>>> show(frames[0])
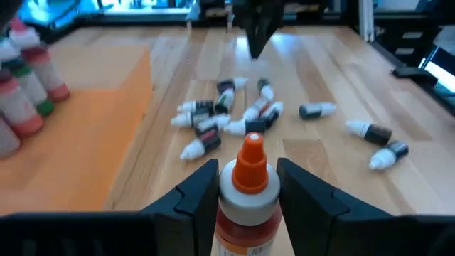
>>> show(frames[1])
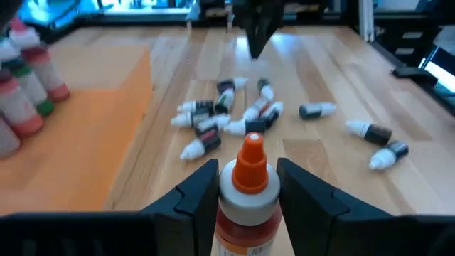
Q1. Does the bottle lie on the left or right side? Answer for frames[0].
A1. right

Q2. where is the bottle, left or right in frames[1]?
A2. right

